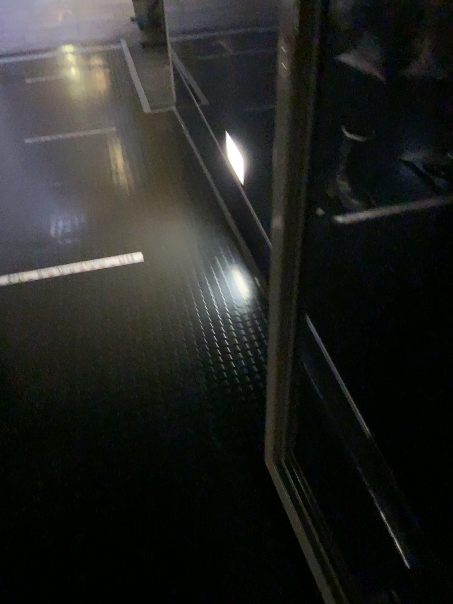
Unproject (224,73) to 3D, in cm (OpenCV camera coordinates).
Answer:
(-1, -96, 216)

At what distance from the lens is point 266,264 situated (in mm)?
1788

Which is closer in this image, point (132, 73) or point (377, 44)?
point (377, 44)

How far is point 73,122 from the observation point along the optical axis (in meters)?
3.48

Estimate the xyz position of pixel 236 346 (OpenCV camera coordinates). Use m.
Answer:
(0.03, 0.17, 1.66)

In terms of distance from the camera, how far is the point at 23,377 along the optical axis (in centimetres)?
161

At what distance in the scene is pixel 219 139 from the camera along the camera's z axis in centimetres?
231

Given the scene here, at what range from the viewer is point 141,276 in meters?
2.01

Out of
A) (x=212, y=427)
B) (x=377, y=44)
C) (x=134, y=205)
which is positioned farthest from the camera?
(x=134, y=205)

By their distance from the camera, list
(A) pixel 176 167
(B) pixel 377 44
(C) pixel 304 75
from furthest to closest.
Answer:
(A) pixel 176 167 > (C) pixel 304 75 > (B) pixel 377 44

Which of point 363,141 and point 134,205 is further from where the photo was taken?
point 134,205

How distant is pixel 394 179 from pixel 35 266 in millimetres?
1726

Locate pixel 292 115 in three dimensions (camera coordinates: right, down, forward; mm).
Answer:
(86, -230, 640)

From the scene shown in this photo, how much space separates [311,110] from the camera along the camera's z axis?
0.63 meters

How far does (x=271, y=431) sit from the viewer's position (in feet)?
3.59

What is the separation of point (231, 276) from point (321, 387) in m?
1.19

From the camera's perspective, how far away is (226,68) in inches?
83.4

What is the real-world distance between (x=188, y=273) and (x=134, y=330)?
37 cm

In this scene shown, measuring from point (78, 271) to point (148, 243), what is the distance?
0.33 m

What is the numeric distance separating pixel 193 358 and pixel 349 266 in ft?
3.39

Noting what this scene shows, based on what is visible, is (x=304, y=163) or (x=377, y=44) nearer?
(x=377, y=44)

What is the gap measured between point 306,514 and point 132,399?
66 cm

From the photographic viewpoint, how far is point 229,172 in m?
2.14
